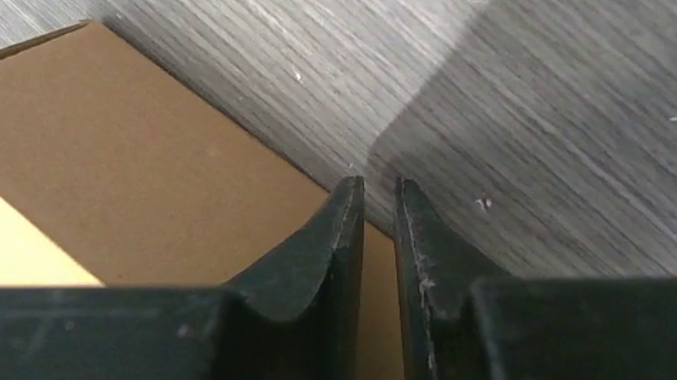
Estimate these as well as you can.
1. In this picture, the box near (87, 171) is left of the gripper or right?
Left!
